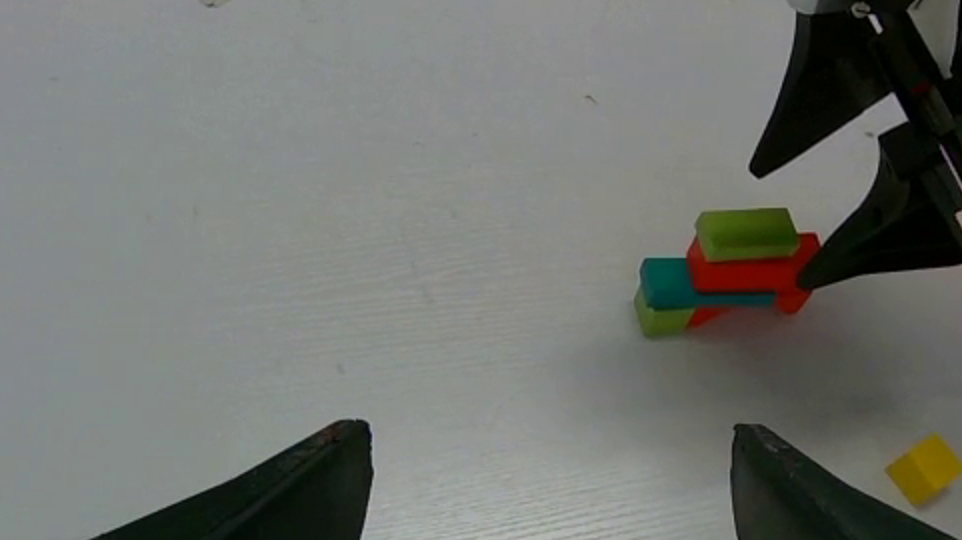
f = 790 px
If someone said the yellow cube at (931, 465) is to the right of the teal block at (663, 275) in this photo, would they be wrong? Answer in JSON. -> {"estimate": "no"}
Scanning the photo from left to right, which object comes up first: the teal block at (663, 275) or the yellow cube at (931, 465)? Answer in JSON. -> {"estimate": "the teal block"}
